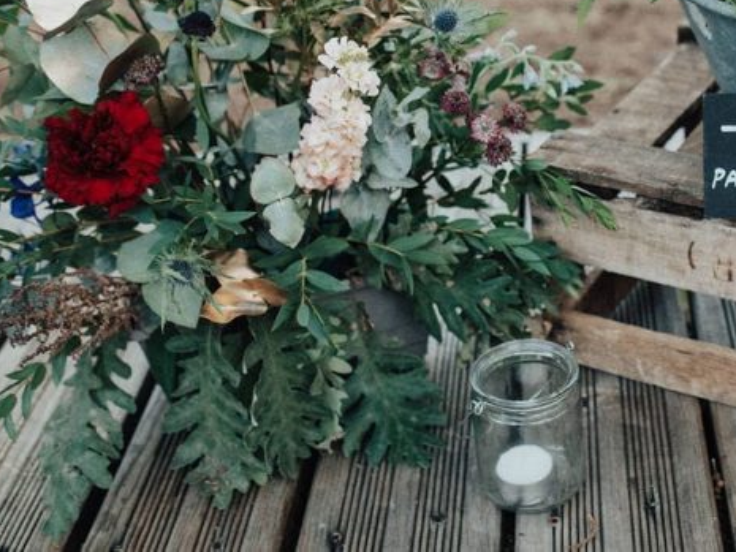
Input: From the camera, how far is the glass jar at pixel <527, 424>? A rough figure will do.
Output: 1.3 m from the camera.
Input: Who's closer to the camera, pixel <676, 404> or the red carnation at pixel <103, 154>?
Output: It's the red carnation at pixel <103, 154>.
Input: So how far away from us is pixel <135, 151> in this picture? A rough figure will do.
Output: Somewhere near 1.2 m.
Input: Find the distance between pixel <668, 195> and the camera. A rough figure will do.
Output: Somewhere near 1.3 m.
